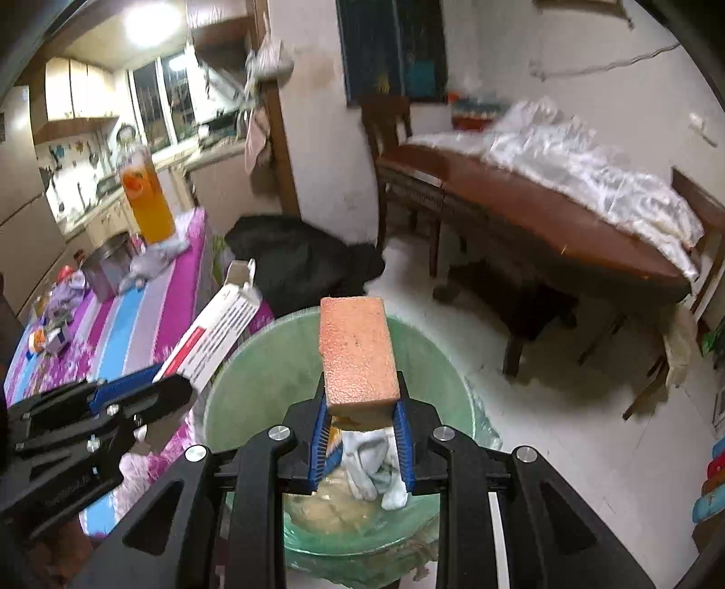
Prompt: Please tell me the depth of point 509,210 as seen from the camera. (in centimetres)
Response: 42.8 centimeters.

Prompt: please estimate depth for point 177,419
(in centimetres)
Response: 12.7 centimeters.

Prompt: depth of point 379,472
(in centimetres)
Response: 27.0 centimeters.

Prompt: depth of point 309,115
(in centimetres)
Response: 116.7 centimeters.

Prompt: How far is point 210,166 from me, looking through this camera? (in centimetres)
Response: 131.5 centimeters.

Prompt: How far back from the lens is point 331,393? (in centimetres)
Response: 10.1 centimeters.

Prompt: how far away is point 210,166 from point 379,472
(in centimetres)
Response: 172.5 centimeters.

